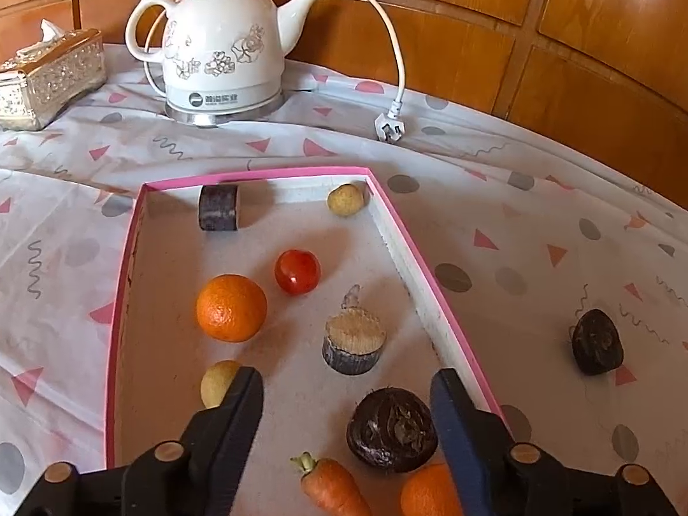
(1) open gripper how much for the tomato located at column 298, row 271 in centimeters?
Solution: 2.9 centimetres
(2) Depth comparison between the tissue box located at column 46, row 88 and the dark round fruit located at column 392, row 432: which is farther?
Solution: the tissue box
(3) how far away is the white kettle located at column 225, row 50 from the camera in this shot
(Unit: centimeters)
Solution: 35.1 centimetres
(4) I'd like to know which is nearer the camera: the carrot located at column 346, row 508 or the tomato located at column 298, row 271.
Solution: the carrot
